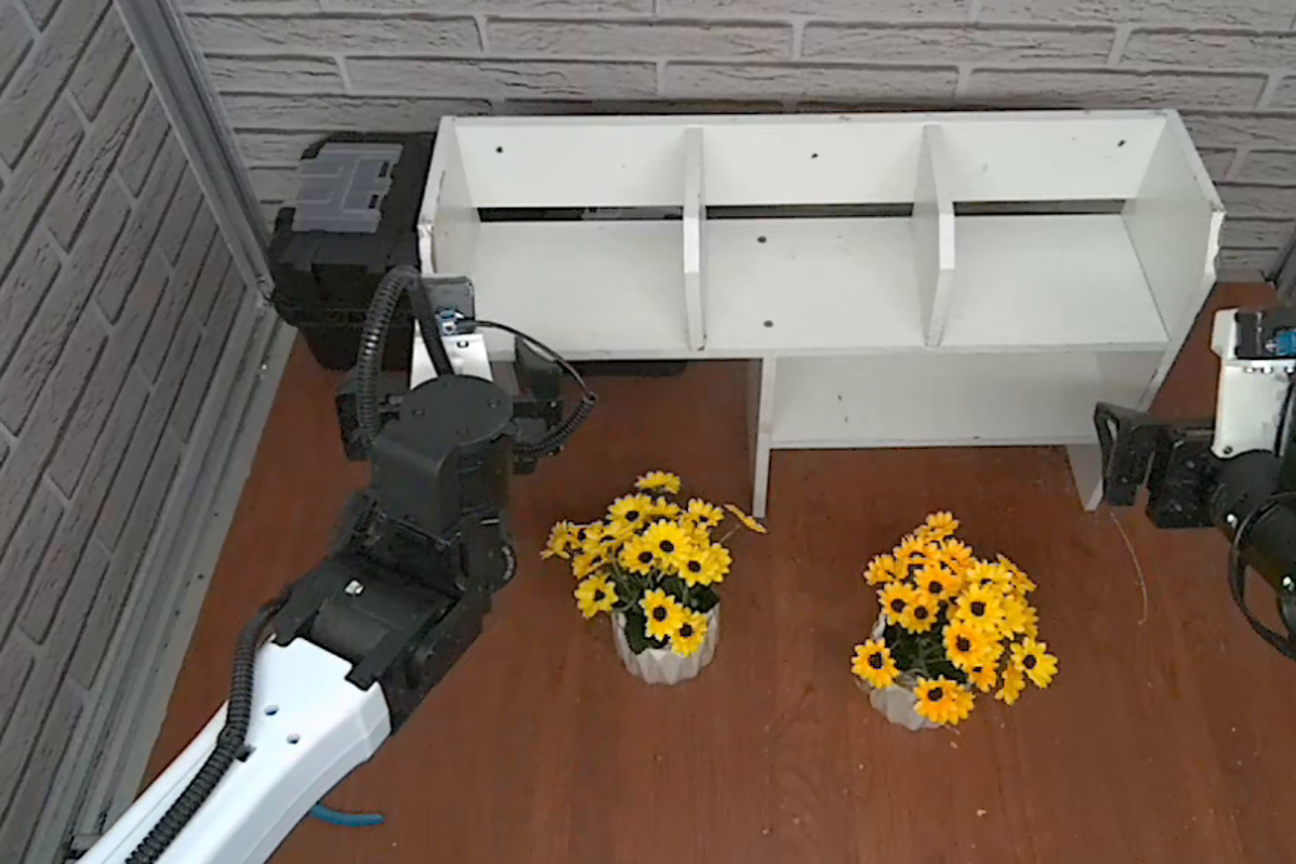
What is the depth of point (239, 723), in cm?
48.7
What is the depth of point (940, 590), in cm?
81.4
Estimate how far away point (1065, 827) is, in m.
0.85
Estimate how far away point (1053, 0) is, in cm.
101.8
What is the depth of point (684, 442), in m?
1.09
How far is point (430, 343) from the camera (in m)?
0.60
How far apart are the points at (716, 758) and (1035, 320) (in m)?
0.44
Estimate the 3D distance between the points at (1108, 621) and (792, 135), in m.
0.52
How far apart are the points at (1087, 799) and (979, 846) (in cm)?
9.8
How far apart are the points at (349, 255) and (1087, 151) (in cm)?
67.3
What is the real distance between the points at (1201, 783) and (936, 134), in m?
0.57
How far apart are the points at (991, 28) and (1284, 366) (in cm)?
54.5
